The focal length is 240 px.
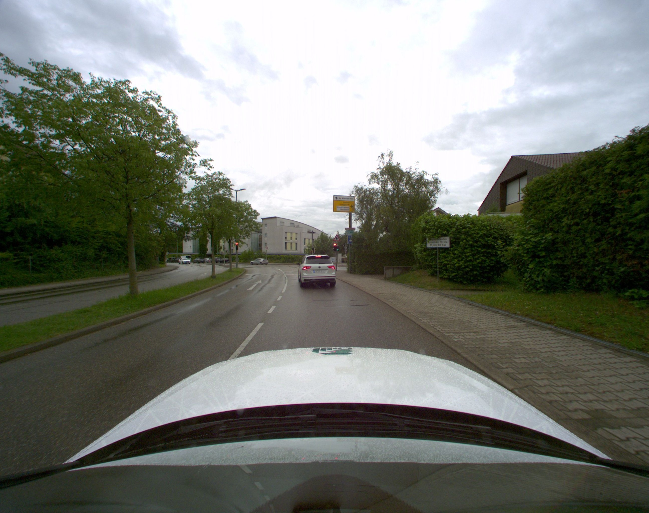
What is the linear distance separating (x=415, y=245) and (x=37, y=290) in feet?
63.2

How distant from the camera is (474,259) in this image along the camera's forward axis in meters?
9.85

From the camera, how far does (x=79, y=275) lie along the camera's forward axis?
1763 centimetres

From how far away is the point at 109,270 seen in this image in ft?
72.1

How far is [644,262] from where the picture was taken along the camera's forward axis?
433 cm

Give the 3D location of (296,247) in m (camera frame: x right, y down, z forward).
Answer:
(-9.58, -2.09, 71.22)

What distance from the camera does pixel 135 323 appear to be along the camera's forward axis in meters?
5.91

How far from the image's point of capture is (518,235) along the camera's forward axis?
21.7ft

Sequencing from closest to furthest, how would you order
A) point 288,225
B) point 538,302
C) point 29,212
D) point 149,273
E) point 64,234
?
1. point 538,302
2. point 29,212
3. point 64,234
4. point 149,273
5. point 288,225

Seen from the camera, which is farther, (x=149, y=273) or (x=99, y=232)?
(x=149, y=273)

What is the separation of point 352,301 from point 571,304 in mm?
5347

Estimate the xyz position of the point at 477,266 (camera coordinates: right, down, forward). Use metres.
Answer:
(6.02, 0.46, 9.87)

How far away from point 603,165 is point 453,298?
14.9 feet

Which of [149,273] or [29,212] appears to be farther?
[149,273]

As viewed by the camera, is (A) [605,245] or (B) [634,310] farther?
(A) [605,245]

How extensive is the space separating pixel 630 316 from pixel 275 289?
430 inches

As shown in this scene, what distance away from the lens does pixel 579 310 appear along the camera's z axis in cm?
487

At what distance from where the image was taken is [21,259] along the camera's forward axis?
14.8m

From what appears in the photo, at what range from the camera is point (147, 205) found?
8.35 metres

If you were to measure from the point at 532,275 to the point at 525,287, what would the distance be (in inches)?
23.7

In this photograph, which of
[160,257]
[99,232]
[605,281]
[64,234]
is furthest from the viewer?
[160,257]

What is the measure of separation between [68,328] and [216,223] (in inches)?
364

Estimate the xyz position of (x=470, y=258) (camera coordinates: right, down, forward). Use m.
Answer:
(5.70, 0.12, 9.76)
